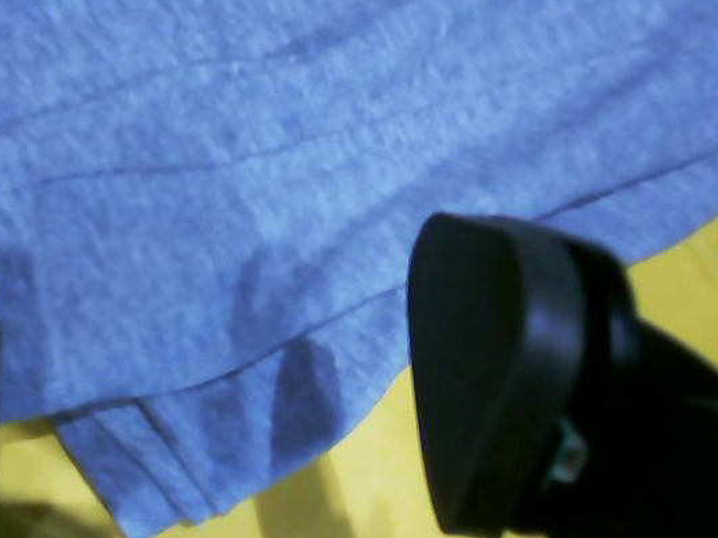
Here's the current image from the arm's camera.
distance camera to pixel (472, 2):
21.7 cm
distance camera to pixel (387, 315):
19.0 cm
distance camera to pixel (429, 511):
18.8 cm
